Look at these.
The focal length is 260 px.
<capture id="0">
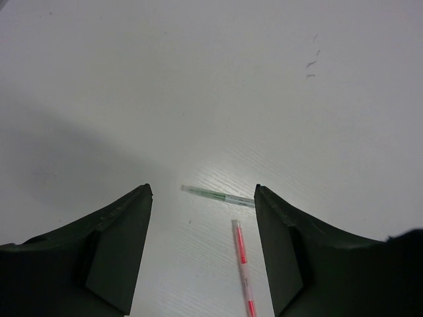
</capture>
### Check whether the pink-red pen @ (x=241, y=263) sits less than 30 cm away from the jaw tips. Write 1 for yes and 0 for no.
1

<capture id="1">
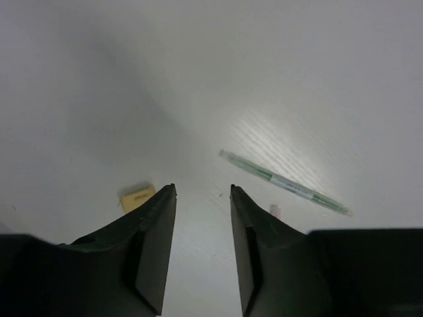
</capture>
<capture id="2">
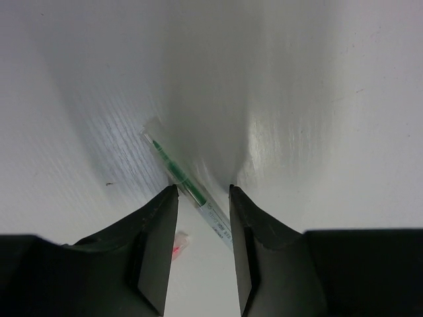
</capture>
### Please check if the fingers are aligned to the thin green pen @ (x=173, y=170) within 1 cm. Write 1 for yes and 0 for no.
0

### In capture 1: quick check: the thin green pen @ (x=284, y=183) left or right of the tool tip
Right.

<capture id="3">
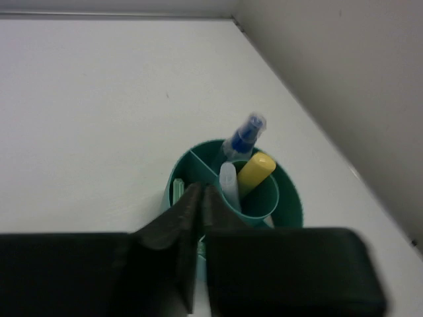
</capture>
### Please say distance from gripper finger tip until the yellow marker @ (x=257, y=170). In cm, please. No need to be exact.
~10 cm.

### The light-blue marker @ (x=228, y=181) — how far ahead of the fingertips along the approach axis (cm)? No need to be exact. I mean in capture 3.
~5 cm.

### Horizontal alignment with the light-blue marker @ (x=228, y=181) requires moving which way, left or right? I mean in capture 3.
Right.

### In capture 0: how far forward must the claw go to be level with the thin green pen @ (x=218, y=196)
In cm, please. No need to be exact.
~9 cm.

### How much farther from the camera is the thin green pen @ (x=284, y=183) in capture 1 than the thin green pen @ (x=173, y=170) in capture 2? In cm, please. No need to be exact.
12 cm.

